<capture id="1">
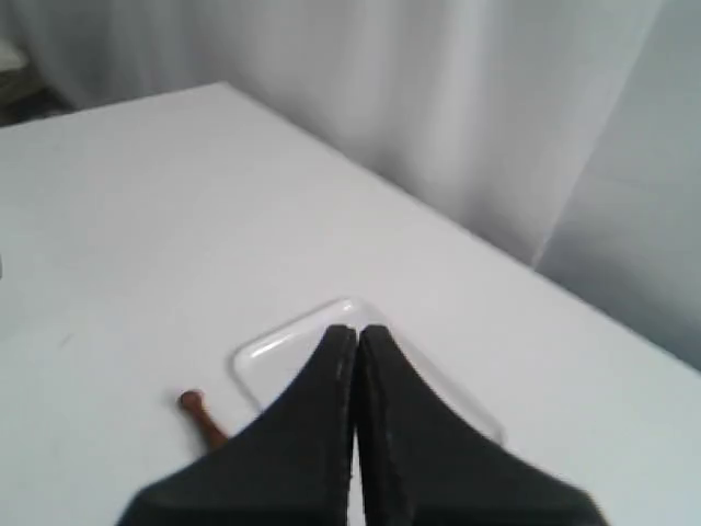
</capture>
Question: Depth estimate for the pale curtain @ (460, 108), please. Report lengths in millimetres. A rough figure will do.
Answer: about 816 millimetres

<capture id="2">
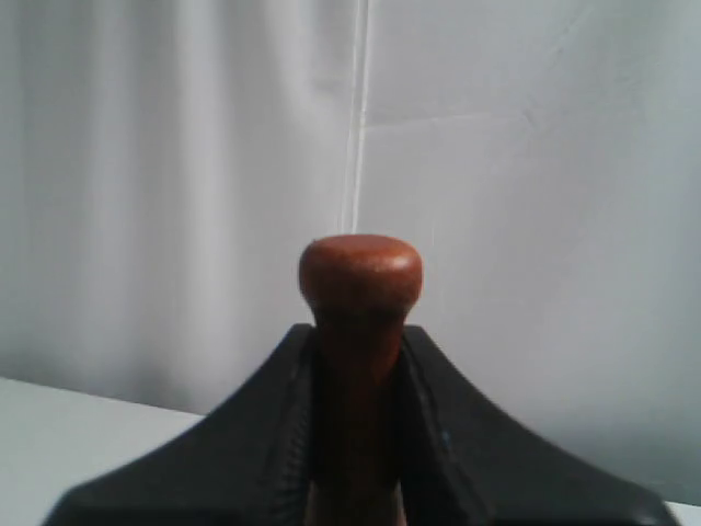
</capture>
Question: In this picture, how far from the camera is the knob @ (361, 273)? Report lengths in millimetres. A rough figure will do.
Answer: about 98 millimetres

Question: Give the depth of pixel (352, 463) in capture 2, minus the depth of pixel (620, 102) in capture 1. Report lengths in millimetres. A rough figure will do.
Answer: -563 millimetres

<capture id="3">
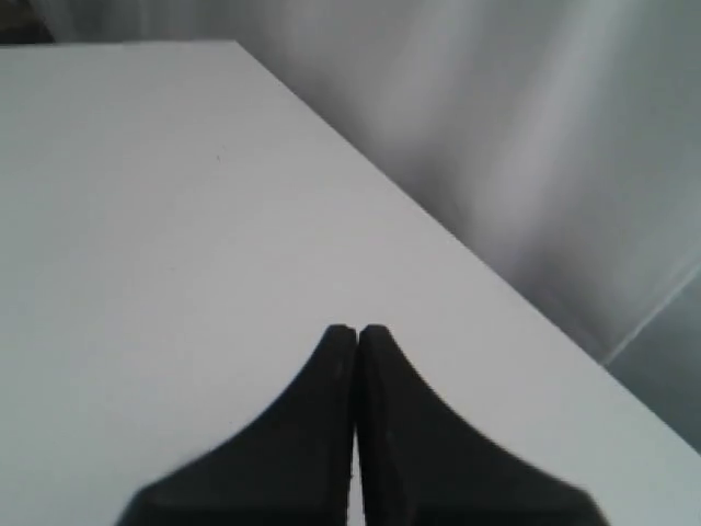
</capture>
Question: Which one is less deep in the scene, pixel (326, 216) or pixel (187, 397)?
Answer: pixel (187, 397)

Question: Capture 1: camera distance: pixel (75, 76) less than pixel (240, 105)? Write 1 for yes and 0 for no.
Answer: 0

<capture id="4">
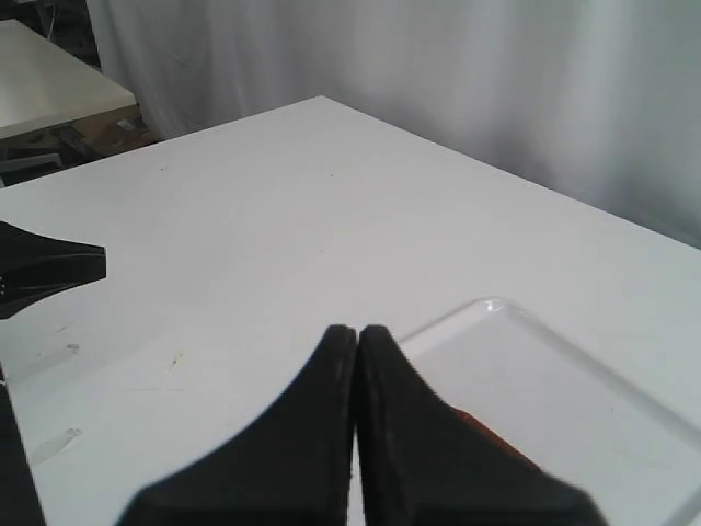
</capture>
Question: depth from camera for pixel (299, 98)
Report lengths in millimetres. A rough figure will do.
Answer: about 1291 millimetres

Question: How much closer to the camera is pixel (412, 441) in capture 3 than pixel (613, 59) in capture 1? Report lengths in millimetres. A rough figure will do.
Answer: 579 millimetres

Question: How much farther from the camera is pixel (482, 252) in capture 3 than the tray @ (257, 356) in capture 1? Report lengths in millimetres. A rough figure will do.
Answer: 115 millimetres

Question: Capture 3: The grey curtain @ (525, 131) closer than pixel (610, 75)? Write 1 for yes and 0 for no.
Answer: 0

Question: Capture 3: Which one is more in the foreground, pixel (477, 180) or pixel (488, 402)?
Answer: pixel (488, 402)

